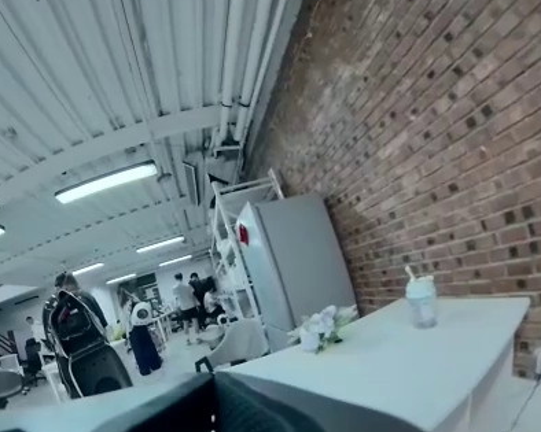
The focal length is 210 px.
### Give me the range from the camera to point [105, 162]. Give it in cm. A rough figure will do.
Depth: 208 cm.

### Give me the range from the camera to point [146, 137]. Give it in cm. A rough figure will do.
Depth: 193 cm.

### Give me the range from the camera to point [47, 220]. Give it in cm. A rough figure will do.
Depth: 218 cm.

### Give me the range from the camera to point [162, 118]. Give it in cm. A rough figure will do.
Depth: 201 cm.

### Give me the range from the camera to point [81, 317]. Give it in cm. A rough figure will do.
Depth: 79 cm.

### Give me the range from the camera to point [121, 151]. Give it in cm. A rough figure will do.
Depth: 209 cm.

